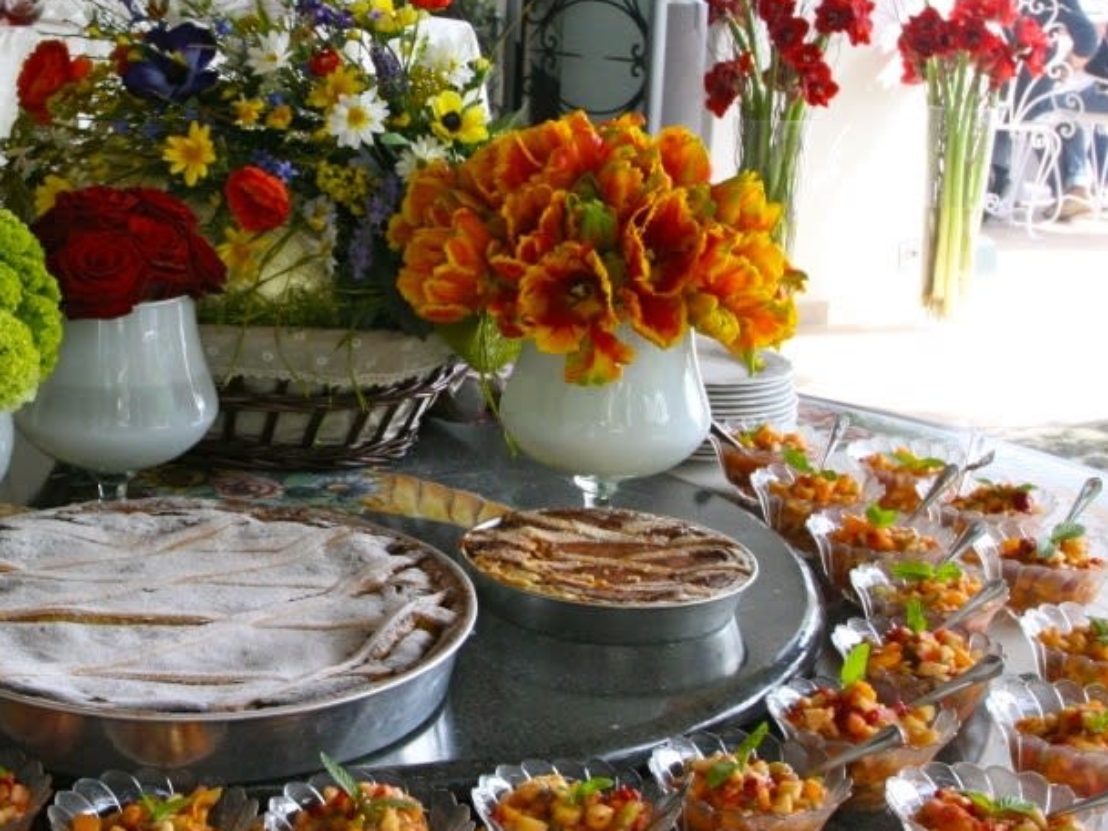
In the actual world, the orange tulip bouquet @ (593, 250) is how far from the silver serving tray @ (199, 731)?
0.5 metres
Pick the farther one: the wildflower arrangement @ (256, 130) or the silver serving tray @ (199, 731).
the wildflower arrangement
How long would a straight line from the wildflower arrangement @ (256, 130) to the round dessert tray @ (483, 684) be?
0.5 metres
Which is farther out, the powdered sugar tart or the surface at (343, 261)?
the surface at (343, 261)
